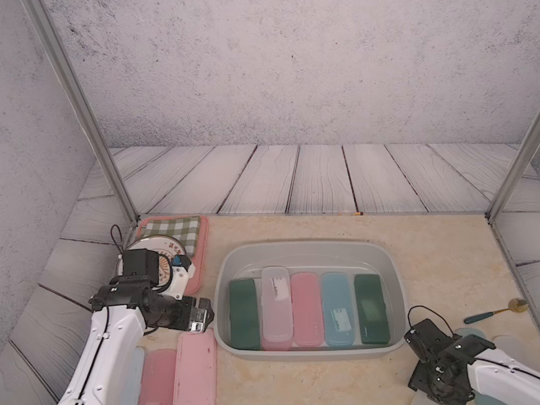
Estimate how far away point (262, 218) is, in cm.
123.7
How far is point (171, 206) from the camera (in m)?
1.246
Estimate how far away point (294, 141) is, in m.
1.074
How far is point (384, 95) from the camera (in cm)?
97.0
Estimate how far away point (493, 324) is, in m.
0.981
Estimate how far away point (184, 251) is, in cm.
109.7
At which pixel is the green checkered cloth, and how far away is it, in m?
(184, 229), 1.185 m
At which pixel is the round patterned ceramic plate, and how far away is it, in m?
(165, 247), 1.121 m
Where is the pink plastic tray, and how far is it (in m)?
(197, 262), 1.110 m
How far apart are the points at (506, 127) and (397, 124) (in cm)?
29.6
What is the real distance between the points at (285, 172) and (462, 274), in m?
0.593
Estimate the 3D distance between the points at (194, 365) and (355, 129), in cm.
73.4
